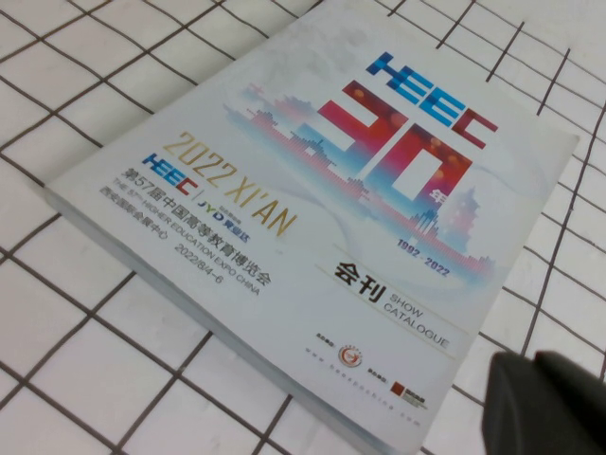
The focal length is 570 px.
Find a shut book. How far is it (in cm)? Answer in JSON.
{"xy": [311, 218], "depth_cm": 31.3}
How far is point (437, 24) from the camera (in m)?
0.488
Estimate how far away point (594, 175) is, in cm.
43.5
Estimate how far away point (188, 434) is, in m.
0.250
